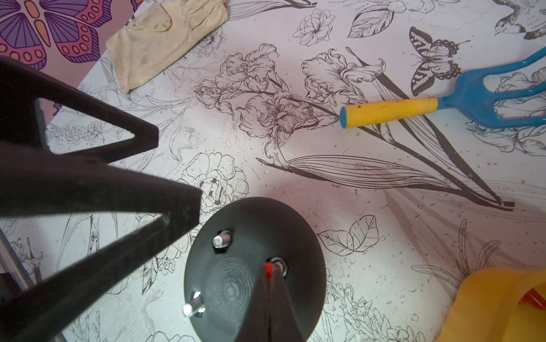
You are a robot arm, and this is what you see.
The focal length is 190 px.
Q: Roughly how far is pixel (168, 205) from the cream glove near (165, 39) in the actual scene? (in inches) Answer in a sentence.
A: Measured in 3D, the distance from pixel (168, 205) to the cream glove near (165, 39) is 15.4 inches.
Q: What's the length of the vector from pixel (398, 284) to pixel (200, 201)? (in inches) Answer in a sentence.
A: In the real scene, pixel (398, 284) and pixel (200, 201) are separated by 8.9 inches, point to point.
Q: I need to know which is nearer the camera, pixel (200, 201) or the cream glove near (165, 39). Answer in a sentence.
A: Of pixel (200, 201) and the cream glove near (165, 39), the lower depth value goes to pixel (200, 201).
